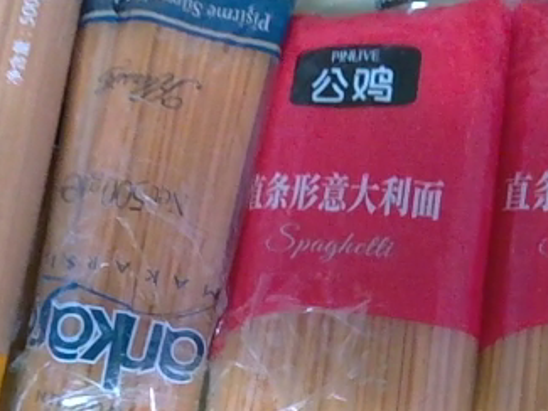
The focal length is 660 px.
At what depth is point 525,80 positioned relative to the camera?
207 millimetres

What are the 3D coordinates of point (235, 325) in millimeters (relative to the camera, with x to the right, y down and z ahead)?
(-12, 37, 199)

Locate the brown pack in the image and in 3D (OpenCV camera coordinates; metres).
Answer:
(125,347), at (-0.044, 0.042, 0.190)

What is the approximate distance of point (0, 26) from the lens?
0.20 m

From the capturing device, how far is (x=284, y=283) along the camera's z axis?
193 mm

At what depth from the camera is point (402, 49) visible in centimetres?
20.7

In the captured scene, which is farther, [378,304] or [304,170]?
[304,170]

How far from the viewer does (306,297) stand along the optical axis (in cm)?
18.9

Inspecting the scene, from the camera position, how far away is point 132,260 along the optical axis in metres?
0.20

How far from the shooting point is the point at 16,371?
195mm

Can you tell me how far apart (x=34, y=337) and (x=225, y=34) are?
0.11m

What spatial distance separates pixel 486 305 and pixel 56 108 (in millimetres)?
146

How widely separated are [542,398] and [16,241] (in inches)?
6.21

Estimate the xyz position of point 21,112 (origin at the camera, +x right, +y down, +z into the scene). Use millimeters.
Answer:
(-78, -29, 200)

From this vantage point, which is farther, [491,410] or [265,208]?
[265,208]

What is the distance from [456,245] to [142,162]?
0.10 m

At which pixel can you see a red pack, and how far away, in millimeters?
[361, 347], 181 millimeters

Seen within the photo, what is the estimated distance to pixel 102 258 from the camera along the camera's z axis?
196 millimetres
